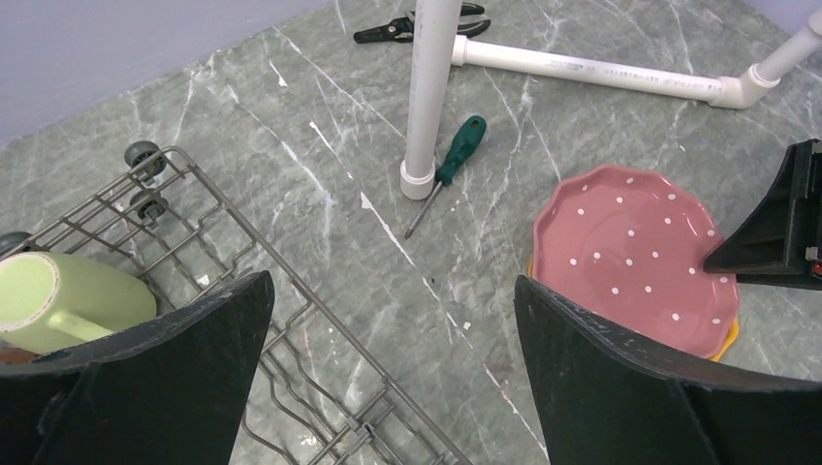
Holding the light green mug still, which way must the gripper be shifted, right or left as the camera sees it, to end up at the light green mug?
a: left b: right
a
Would a person facing the camera need to reach to their left to get the light green mug?
a: yes b: no
b
